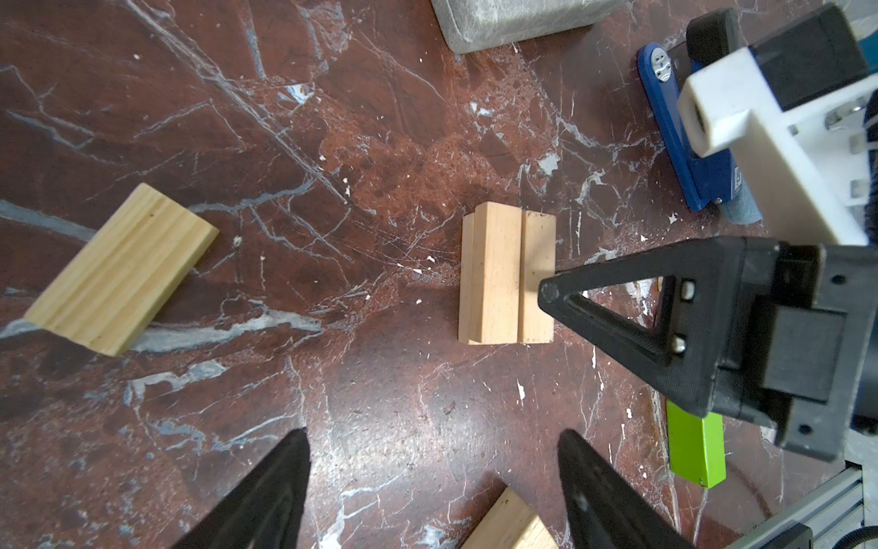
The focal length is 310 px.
Query: If the camera may only move in a straight line, which of the lime green block at column 696, row 444 or the grooved pale block at column 492, row 292 is the longer trip to bump? Format: JSON
Result: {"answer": "the lime green block"}
Query: For someone standing across from the camera and looking straight back at it, is the grooved pale block at column 492, row 292 to the right or left of the lime green block at column 696, row 444? Format: JSON
Result: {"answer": "right"}
Query: Suppose you skip the pale wood block at column 99, row 304 except when it is nearer the camera than the lime green block at column 696, row 444. Do you skip the pale wood block at column 99, row 304? Format: JSON
Result: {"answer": "no"}
Query: If some code reports x(the lime green block at column 696, row 444) < x(the grooved pale block at column 492, row 292) for this photo, which way across the image, left or right, does its x-axis run? Format: JSON
Result: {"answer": "left"}
Query: Ignoring the half of the frame that the pale wood block at column 99, row 304 is missing from, which half remains to look at, right or left? Format: JSON
Result: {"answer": "left"}
